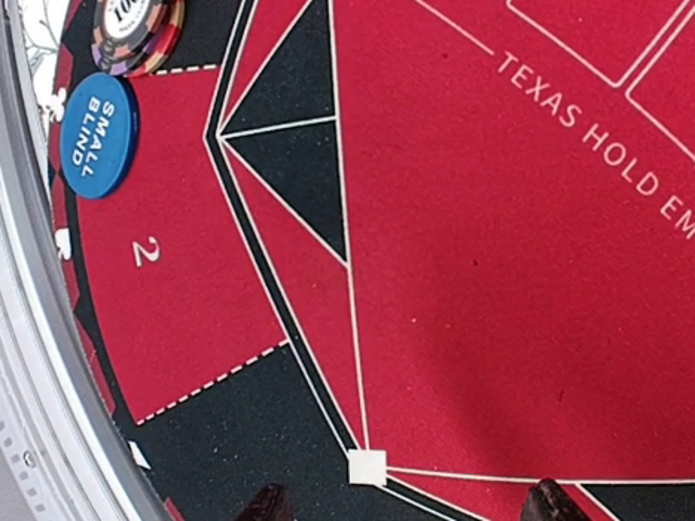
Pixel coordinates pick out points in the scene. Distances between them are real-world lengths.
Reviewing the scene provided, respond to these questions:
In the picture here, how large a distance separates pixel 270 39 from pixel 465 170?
0.233 feet

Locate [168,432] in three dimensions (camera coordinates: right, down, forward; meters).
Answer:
(-0.069, 0.065, 0.179)

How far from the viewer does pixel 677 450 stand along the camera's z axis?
10.3cm

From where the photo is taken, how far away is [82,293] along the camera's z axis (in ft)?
0.634

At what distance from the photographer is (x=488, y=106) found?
116 mm

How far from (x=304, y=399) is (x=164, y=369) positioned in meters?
0.060

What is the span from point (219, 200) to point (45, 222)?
0.455 ft

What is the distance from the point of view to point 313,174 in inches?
5.48

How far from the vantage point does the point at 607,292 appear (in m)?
0.109

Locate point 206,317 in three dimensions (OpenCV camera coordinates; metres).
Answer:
(-0.047, 0.019, 0.162)

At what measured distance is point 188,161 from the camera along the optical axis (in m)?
0.159

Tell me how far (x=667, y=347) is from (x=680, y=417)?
0.77 inches

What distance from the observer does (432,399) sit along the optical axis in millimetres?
132

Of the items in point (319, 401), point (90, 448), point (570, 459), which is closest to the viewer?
point (570, 459)

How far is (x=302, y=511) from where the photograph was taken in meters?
0.156

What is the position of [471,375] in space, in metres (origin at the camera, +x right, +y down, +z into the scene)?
(0.032, 0.030, 0.126)

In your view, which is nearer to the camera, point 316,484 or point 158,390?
point 316,484

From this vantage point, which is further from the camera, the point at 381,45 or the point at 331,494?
the point at 331,494

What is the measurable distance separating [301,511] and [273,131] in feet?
0.400

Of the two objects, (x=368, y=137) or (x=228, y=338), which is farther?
(x=228, y=338)

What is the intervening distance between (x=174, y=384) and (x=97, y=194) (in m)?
0.076

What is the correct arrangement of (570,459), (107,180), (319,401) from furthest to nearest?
(107,180) → (319,401) → (570,459)

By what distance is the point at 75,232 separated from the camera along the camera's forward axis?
19.1 centimetres
